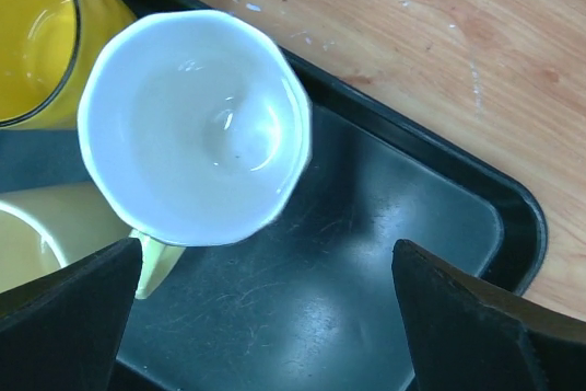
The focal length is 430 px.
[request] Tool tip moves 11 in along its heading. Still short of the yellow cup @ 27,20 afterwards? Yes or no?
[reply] No.
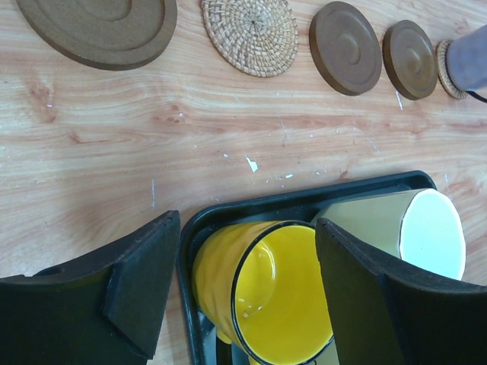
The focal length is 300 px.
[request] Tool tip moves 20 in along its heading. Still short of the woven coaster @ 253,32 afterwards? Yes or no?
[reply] No.
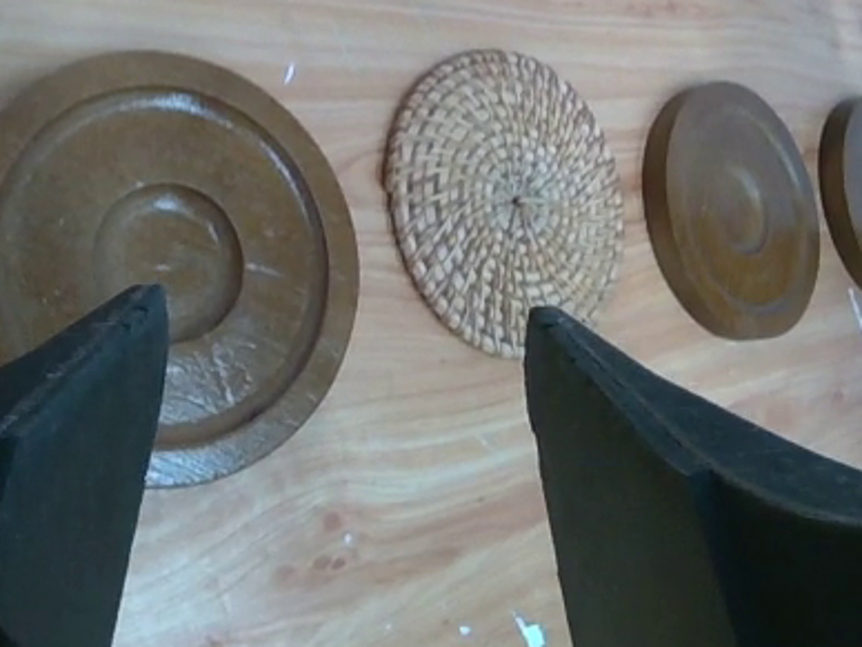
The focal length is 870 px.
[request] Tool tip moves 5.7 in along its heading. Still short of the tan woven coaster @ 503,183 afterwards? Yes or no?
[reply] No.
